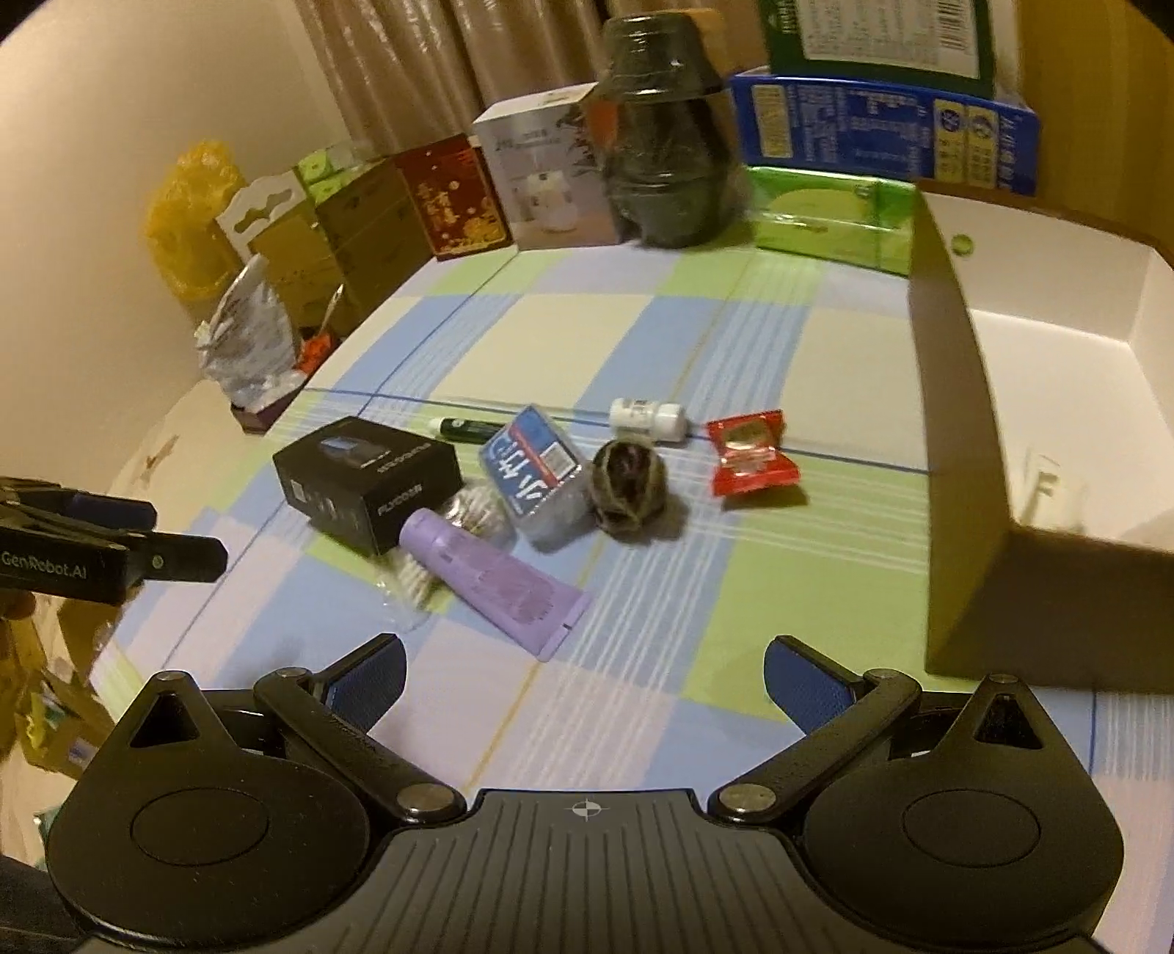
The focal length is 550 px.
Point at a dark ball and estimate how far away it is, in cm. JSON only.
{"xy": [628, 480], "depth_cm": 30.5}
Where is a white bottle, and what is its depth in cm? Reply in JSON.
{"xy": [650, 417], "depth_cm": 35.7}
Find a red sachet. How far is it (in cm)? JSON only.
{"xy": [750, 450], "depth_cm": 30.9}
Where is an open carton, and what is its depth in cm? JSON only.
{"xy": [976, 454], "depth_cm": 18.1}
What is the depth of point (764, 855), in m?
0.047
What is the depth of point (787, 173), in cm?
42.0
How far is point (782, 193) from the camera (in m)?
0.437
